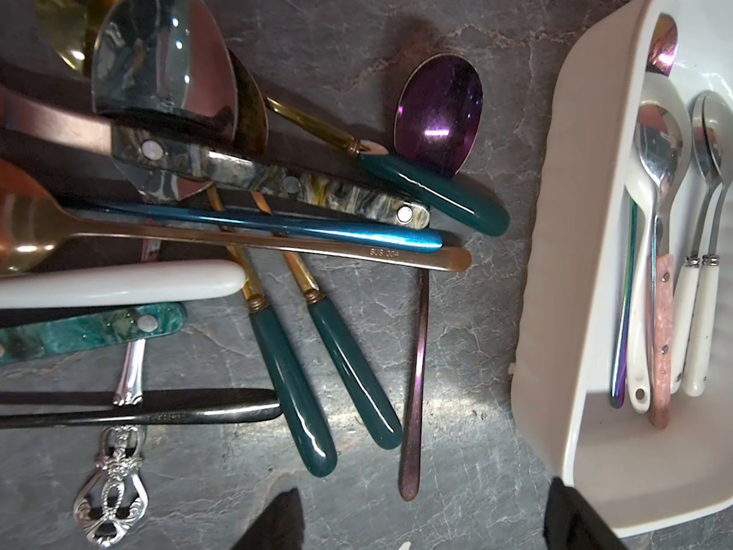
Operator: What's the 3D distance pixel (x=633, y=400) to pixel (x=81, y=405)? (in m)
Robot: The distance is about 0.290m.
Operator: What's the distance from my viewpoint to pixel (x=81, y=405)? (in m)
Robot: Maybe 0.177m.
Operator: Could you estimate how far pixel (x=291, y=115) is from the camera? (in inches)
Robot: That's 6.3in.
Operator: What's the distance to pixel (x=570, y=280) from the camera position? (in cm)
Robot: Close to 15.9cm.
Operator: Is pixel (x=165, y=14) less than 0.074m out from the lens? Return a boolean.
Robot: false
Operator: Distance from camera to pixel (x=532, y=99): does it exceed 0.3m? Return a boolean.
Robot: false
